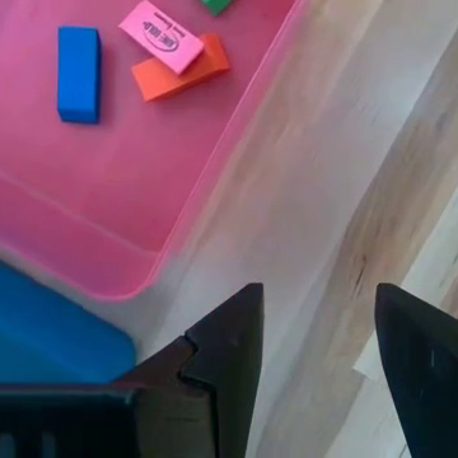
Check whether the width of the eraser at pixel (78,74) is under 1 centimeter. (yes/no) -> No
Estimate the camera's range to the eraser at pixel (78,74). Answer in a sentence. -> Relative to the camera, the eraser at pixel (78,74) sits at a depth of 21.8 centimeters.
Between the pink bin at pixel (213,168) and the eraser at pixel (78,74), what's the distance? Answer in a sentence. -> A string stretched from the pink bin at pixel (213,168) to the eraser at pixel (78,74) would measure 8.6 centimeters.
